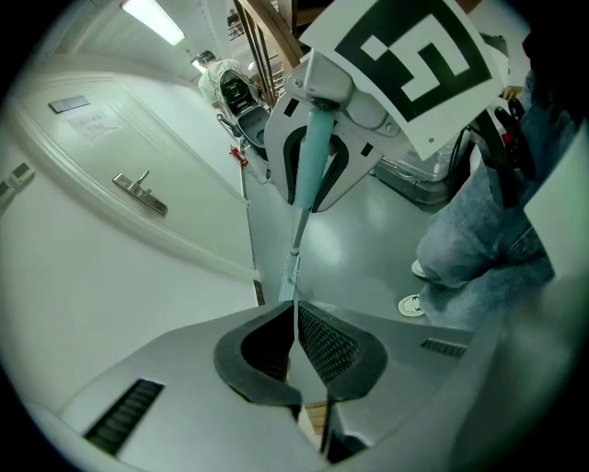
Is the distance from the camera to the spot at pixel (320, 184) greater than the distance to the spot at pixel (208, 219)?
no
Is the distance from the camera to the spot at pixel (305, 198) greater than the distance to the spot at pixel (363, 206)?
no
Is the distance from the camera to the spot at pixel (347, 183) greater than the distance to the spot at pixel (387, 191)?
no
